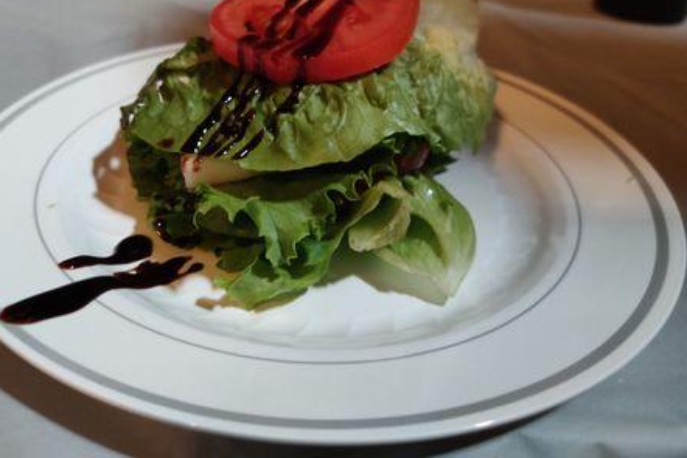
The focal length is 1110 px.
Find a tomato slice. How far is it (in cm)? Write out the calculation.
Location: (317, 20)
Edges: (212, 38), (418, 2)
Span in the image = √((418 − 212)² + (38 − 2)²) = 209 px
Physical span ≈ 7.1 cm
Depth = focal length × physical span ÷ span in the image = 1110 × 7.1 ÷ 209 = 37.7 cm
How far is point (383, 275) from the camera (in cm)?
35.7
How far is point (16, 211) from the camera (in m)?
0.352
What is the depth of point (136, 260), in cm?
35.5
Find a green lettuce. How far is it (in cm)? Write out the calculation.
Location: (333, 107)
Edges: (125, 123), (491, 83)
Span in the image = √((491 − 125)² + (123 − 83)²) = 368 px
Physical span ≈ 12.7 cm
Depth = focal length × physical span ÷ span in the image = 1110 × 12.7 ÷ 368 = 38.3 cm
